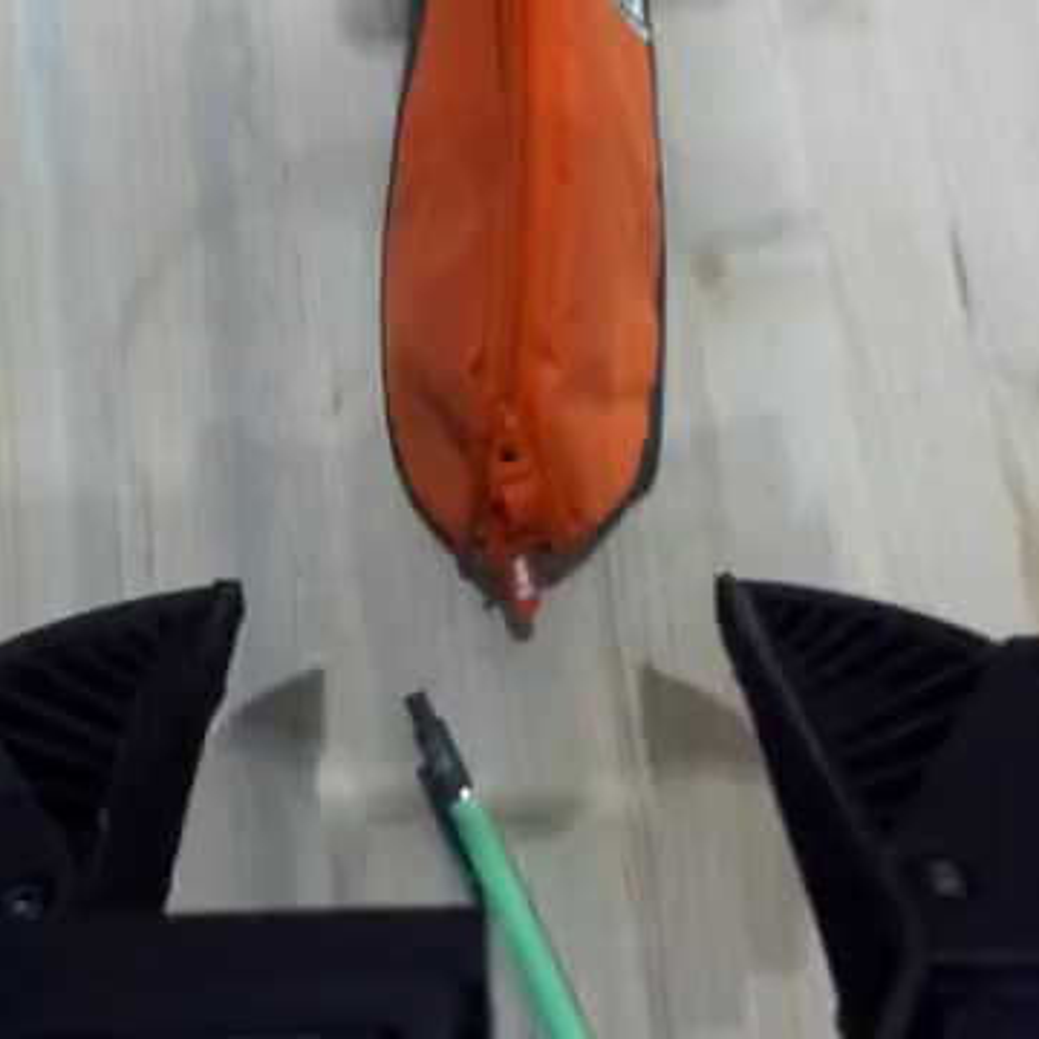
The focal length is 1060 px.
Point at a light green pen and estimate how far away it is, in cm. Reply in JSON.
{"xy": [489, 849], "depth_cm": 31.2}
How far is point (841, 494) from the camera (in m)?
0.342
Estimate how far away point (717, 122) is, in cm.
36.2
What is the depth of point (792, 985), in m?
0.316
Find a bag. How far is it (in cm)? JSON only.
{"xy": [520, 261], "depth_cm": 25.8}
